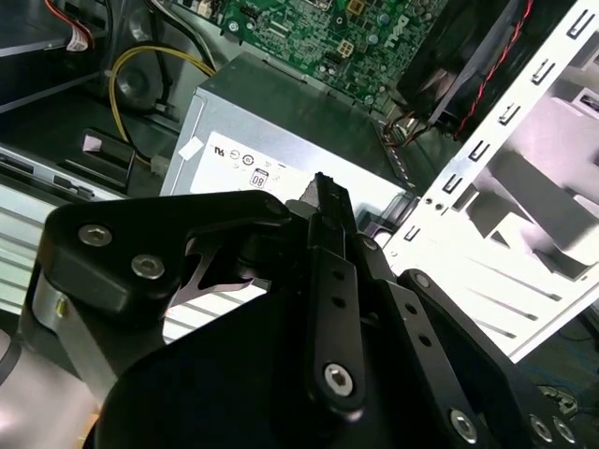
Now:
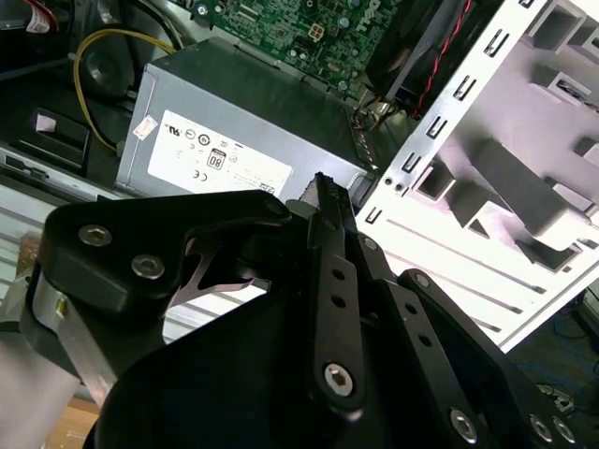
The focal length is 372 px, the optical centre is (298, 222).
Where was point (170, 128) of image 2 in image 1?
[216, 149]
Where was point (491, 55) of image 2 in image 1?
[537, 83]
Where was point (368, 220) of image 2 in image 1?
[406, 238]
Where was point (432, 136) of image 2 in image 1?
[474, 158]
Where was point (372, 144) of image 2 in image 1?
[404, 160]
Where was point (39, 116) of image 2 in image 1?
[87, 137]
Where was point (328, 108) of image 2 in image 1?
[355, 121]
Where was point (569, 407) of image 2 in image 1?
[573, 408]
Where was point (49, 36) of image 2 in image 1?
[86, 54]
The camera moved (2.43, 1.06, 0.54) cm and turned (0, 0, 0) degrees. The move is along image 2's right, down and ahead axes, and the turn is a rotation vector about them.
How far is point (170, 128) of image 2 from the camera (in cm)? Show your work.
In image 1: (216, 149)
Lens distortion: small
Without the rotation = (216, 149) rotated by (0, 0, 0) degrees = (216, 149)
Parallax in x = 216 - 170 = 46 px
Pixels from centre = 216 - 298 = -82 px
Depth = (focal length * move right - pixels from centre * move ahead) / parallax = (372 * 2.43 - (-82) * 0.54) / 46 = (903.96 - (-44.28)) / 46 = 948.24 / 46 = 20.6 cm
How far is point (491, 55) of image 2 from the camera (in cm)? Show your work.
In image 1: (537, 83)
Lens distortion: small
Without the rotation = (537, 83) rotated by (0, 0, 0) degrees = (537, 83)
Parallax in x = 537 - 491 = 46 px
Pixels from centre = 537 - 298 = 239 px
Depth = (focal length * move right - pixels from centre * move ahead) / parallax = (372 * 2.43 - 239 * 0.54) / 46 = (903.96 - 129.06) / 46 = 774.9 / 46 = 16.8 cm
